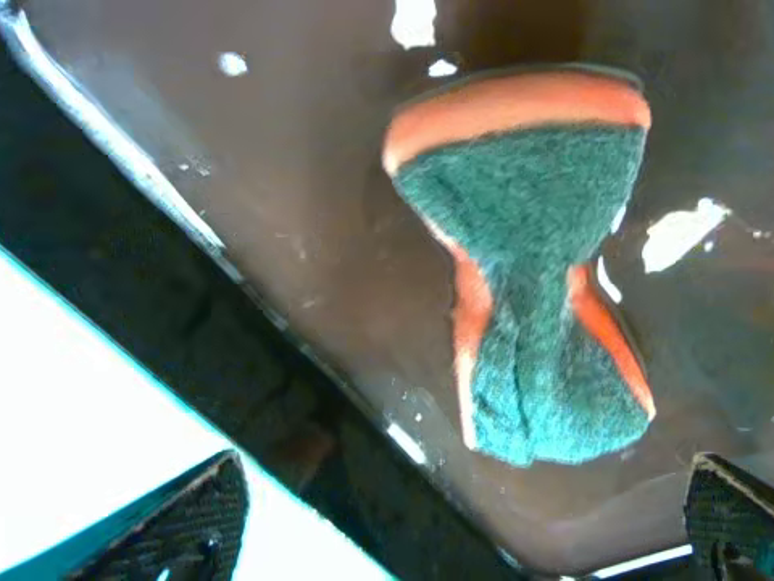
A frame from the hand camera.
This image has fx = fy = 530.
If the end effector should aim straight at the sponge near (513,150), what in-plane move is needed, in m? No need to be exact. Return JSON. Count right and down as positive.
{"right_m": 0.01, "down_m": -0.05}
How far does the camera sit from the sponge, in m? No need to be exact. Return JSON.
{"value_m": 0.10}
